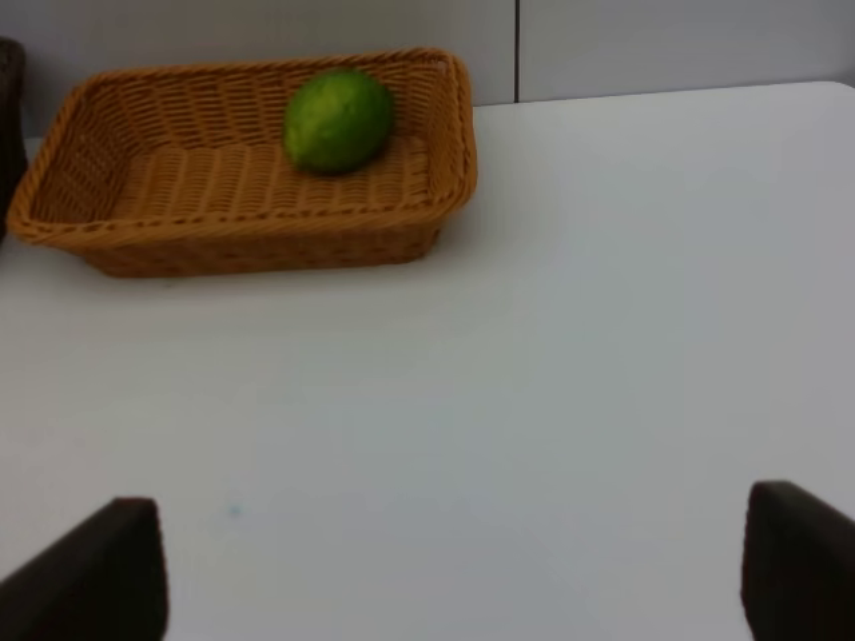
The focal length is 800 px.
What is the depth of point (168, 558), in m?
0.410
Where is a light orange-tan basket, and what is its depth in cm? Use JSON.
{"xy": [162, 174], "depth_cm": 63.1}
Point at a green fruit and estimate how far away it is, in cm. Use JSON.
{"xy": [339, 116], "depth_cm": 57.4}
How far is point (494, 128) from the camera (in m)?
0.647
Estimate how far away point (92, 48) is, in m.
0.630
